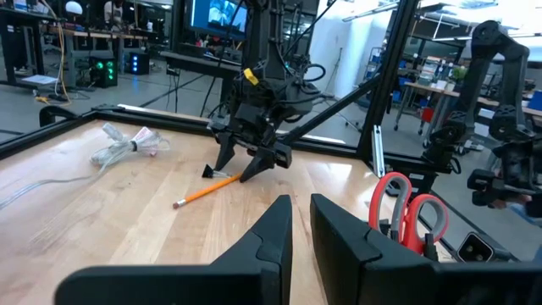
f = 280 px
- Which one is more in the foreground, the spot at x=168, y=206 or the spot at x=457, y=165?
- The spot at x=168, y=206
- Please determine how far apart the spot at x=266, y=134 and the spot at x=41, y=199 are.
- Approx. 13.7 inches
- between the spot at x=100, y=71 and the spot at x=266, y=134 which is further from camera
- The spot at x=100, y=71
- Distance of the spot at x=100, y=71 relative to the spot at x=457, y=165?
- Approx. 202.9 inches
